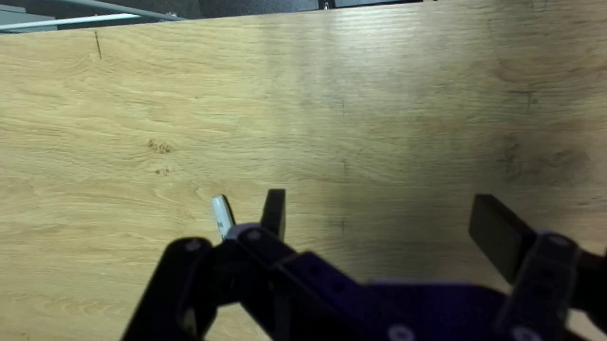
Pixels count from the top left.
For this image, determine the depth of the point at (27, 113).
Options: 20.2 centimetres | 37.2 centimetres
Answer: 37.2 centimetres
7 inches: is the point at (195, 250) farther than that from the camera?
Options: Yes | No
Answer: No
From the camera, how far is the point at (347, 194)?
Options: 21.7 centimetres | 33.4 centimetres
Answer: 33.4 centimetres
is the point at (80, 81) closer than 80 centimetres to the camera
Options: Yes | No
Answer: Yes
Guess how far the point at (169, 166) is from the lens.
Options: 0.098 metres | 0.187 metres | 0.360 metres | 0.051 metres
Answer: 0.360 metres
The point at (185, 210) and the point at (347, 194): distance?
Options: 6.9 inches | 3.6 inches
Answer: 6.9 inches
